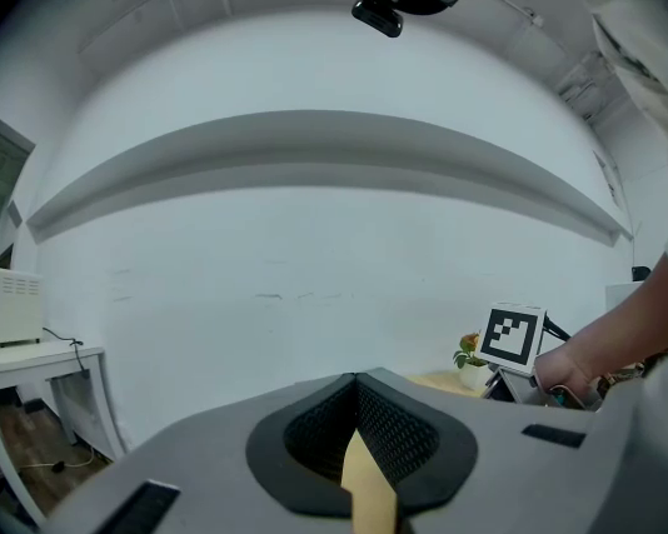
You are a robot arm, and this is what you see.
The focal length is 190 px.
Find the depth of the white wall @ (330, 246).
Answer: Approx. 548 mm.
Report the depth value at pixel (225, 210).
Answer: Approx. 565 mm.
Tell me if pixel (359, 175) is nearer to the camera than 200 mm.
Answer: No.
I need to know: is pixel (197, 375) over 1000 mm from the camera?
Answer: No.
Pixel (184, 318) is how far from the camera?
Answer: Approx. 515 mm.
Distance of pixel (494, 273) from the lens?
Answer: Approx. 544 mm.
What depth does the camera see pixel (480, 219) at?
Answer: Approx. 574 mm.
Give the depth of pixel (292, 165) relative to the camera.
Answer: Approx. 588 mm.
